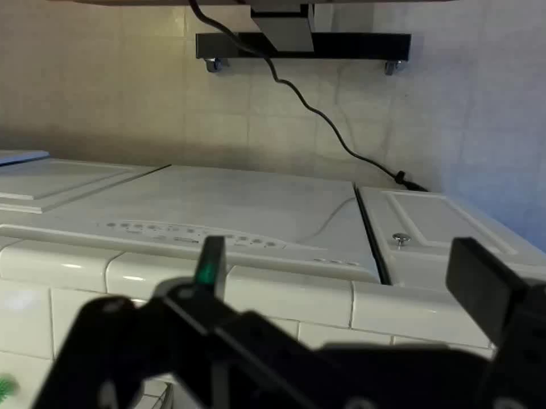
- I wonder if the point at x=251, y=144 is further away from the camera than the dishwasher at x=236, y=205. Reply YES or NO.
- YES.
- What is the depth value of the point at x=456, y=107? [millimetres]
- About 1294 millimetres.
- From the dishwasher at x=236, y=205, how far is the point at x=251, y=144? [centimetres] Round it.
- About 57 centimetres.
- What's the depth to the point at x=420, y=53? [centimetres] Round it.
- About 128 centimetres.
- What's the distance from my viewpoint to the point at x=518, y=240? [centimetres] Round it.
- About 82 centimetres.
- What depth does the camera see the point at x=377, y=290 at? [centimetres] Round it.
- About 51 centimetres.
